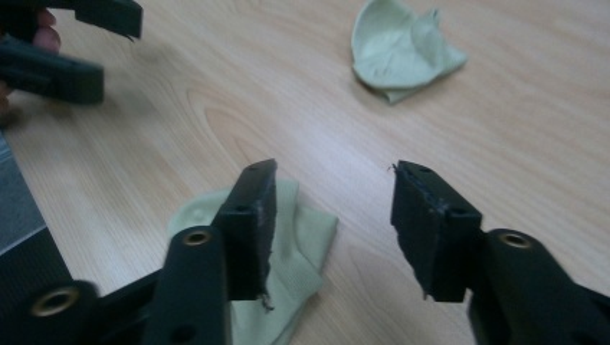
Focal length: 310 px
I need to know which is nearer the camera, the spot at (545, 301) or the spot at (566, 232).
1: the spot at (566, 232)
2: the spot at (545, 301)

2

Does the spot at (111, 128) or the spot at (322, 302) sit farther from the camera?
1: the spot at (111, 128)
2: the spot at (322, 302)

1

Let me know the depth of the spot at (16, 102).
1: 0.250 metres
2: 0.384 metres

1

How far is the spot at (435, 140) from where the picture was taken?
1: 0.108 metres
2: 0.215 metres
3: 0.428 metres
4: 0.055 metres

2

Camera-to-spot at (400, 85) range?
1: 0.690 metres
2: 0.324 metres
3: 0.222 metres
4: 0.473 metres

3

